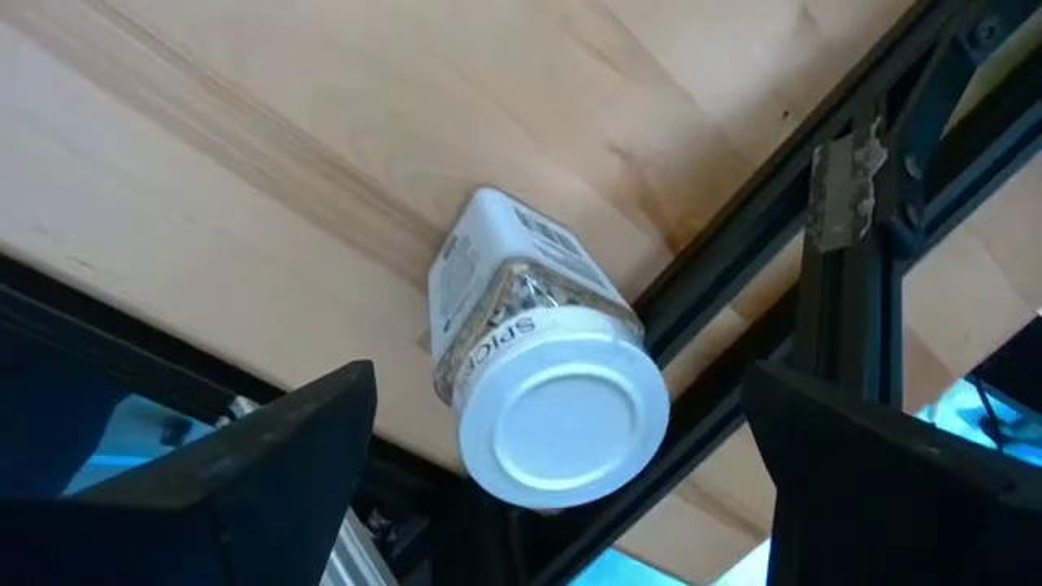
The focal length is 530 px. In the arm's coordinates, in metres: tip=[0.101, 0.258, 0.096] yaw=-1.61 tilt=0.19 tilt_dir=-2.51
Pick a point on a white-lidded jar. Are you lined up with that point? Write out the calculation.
White-lidded jar: pixel (546, 367)
Going straight down, the gripper lands at: (569, 383)
Error right in the image ~ -0.005 m
Error up in the image ~ 0.006 m
Image right, in the arm's axes = (cos(yaw), sin(yaw)) = (cos(-1.61), sin(-1.61)) = (-0.039, -0.999)
Image up, in the arm's axes = (-sin(yaw), cos(yaw)) = (0.999, -0.039)
Move = error right * image right + error up * image up = -0.005 * (-0.039, -0.999) + 0.006 * (0.999, -0.039) = (0.006, 0.005) m
New position = tip + move = (0.101, 0.258) + (0.006, 0.005) = (0.107, 0.263) m
Distance to move = sqrt(0.006**2 + 0.005**2) = 0.008 m
Lined up (within 0.02 m)? 0.008 < 0.02, so yes
